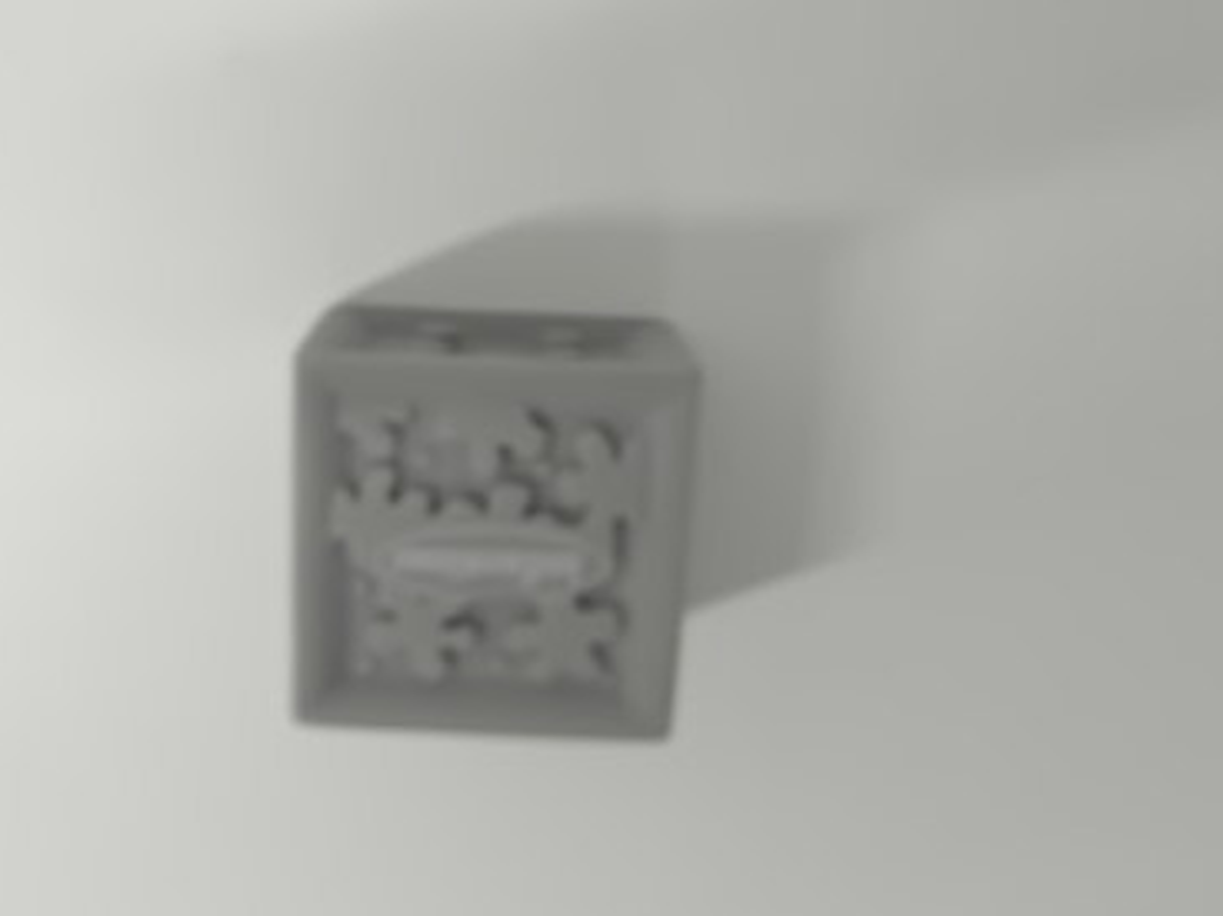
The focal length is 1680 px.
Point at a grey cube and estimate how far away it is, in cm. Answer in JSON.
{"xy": [491, 458], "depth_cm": 23.1}
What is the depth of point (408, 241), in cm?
27.1
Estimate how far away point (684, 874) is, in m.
0.30
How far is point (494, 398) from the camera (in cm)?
22.9
